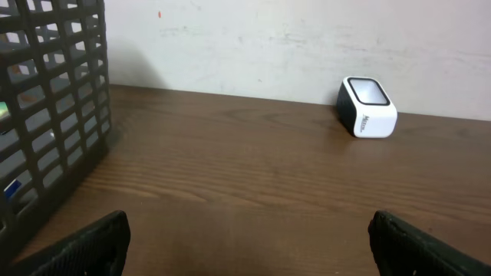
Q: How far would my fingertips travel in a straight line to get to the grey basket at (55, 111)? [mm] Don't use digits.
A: two hundred forty-five millimetres
